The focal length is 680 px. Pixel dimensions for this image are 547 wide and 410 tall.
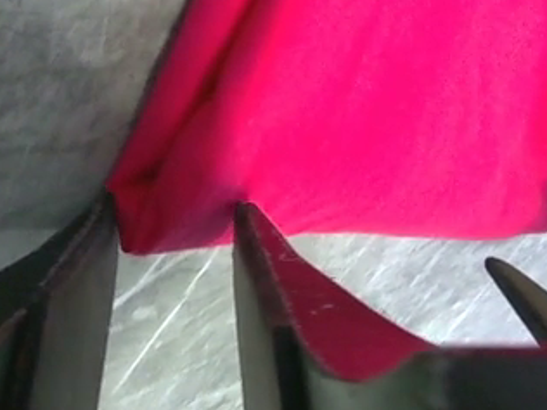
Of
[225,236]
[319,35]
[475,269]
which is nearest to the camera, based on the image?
[319,35]

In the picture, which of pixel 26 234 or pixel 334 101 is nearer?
pixel 26 234

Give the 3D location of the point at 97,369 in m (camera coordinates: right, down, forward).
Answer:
(-0.034, 0.032, 0.131)

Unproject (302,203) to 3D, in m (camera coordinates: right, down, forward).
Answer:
(0.007, -0.001, 0.186)

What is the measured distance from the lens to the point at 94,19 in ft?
0.383

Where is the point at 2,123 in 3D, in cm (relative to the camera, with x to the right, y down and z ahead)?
(-4.9, -1.4, 11.7)

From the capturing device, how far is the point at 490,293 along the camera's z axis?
428 millimetres

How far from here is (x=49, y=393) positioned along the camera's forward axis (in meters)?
0.091

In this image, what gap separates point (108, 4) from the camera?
0.117m

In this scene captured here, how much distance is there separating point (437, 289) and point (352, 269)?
103mm

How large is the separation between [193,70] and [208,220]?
39mm

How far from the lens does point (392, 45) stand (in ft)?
0.579

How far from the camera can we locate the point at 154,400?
22.0 cm

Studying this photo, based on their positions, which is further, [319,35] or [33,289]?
[319,35]

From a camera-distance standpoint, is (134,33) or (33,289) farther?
(134,33)

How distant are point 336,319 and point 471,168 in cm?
17.5

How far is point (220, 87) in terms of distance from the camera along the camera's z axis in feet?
0.465

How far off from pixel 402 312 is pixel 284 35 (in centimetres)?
22.0

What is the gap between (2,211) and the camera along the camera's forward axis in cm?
12.9

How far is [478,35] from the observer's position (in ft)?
0.677

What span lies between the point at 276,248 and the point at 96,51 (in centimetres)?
4.9

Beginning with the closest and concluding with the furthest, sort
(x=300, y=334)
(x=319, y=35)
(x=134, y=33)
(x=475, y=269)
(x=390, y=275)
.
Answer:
(x=300, y=334)
(x=134, y=33)
(x=319, y=35)
(x=390, y=275)
(x=475, y=269)

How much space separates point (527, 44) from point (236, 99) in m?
0.129
